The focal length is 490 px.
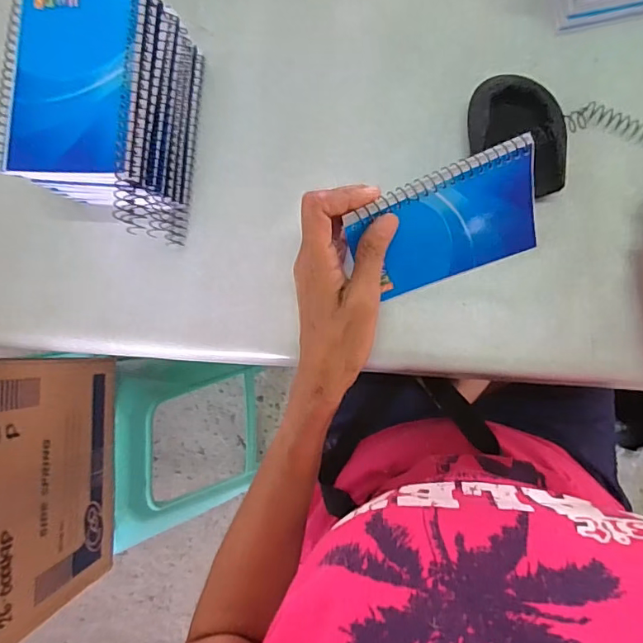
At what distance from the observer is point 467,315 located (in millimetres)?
357

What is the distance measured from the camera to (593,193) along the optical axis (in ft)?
1.159

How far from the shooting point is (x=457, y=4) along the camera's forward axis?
14.72 inches

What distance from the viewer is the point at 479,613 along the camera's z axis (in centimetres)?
20.7

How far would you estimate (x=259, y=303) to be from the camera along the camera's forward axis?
0.382 meters

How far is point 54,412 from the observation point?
1.721 feet

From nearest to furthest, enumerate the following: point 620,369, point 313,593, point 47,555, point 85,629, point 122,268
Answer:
1. point 313,593
2. point 620,369
3. point 122,268
4. point 47,555
5. point 85,629

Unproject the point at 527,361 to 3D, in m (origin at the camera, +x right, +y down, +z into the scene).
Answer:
(0.152, 0.029, 0.353)

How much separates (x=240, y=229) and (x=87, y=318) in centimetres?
14.1

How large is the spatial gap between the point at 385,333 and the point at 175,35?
261mm

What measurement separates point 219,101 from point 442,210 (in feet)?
0.667

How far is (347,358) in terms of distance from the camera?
31.5cm

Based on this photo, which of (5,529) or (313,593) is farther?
(5,529)

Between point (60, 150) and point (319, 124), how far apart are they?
0.184 metres

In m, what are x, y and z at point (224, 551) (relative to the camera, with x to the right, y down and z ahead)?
(-0.070, 0.169, 0.357)

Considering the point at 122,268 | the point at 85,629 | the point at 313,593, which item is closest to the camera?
the point at 313,593

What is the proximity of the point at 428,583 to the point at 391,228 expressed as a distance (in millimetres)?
199

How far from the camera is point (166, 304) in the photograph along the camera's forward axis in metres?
0.386

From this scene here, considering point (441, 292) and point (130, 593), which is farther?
point (130, 593)

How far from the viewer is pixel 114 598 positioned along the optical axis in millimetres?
1123

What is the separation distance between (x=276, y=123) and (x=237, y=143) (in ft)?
0.115

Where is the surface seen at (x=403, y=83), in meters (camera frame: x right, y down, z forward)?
(0.064, -0.184, 0.376)
